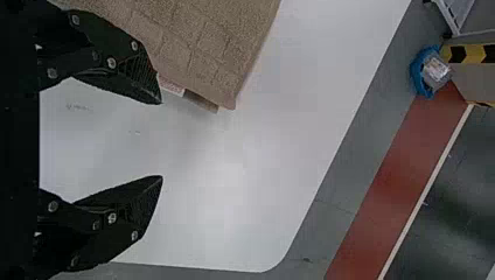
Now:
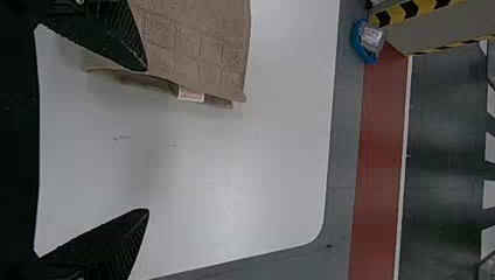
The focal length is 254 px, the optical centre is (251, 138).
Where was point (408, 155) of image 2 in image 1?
[424, 203]
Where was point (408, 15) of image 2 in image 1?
[486, 60]
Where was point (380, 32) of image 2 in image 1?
[447, 68]
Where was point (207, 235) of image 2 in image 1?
[146, 233]
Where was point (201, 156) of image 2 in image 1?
[165, 153]
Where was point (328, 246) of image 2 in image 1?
[305, 260]
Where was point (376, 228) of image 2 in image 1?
[362, 260]
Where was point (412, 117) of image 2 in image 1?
[446, 166]
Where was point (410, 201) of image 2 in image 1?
[408, 247]
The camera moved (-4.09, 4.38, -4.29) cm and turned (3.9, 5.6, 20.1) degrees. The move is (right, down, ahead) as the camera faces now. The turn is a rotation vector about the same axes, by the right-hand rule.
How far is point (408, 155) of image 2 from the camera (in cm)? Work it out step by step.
In image 1: (424, 203)
Lens distortion: small
Corrected for the turn = (424, 203) rotated by (-3.9, -5.6, -20.1) degrees = (406, 160)
Parallax in y = 160 − 155 = 5 px, too small to triangulate
Depth ≈ 265.6 cm
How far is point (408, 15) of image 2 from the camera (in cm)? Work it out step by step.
In image 1: (486, 60)
Lens distortion: small
Corrected for the turn = (486, 60) rotated by (-3.9, -5.6, -20.1) degrees = (406, 19)
Parallax in y = 19 − 15 = 4 px, too small to triangulate
Depth ≈ 187.4 cm
